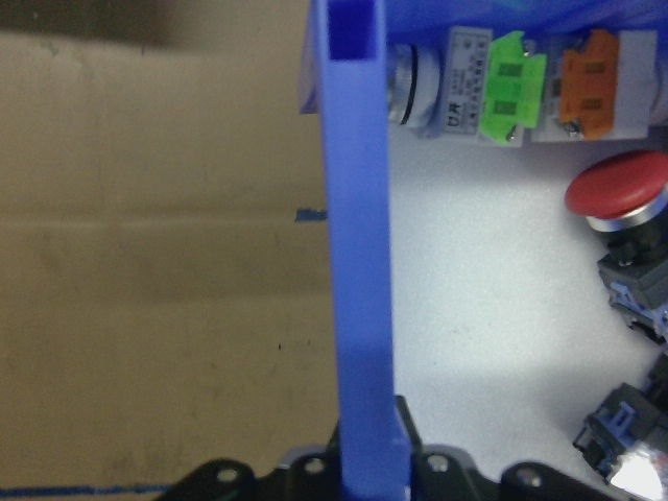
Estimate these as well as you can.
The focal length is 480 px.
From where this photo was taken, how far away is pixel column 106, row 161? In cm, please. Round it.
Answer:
I'd say 35 centimetres.
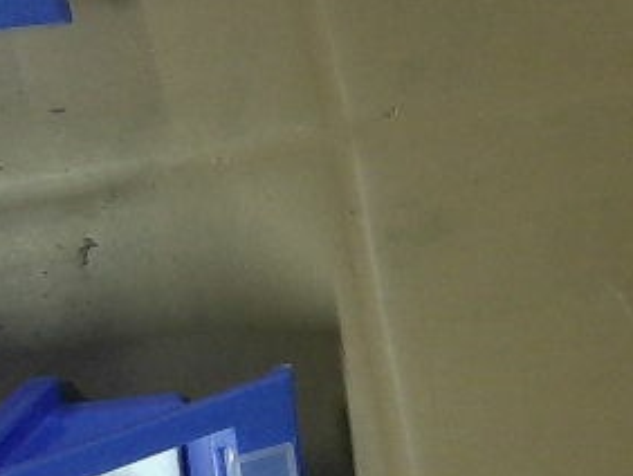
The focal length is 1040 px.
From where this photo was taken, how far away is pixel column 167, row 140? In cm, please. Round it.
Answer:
I'd say 45 centimetres.
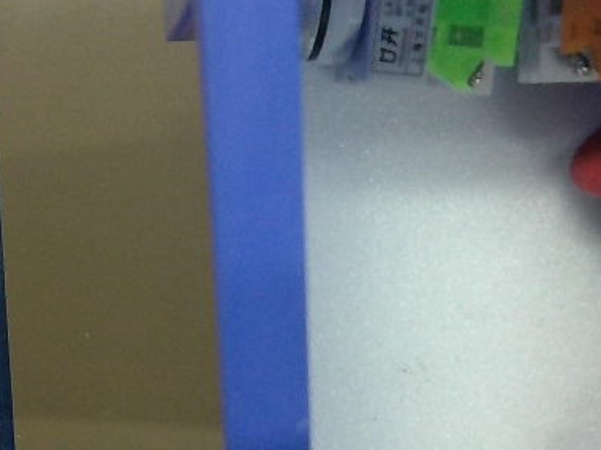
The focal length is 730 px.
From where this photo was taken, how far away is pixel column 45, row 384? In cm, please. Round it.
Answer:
I'd say 36 centimetres.
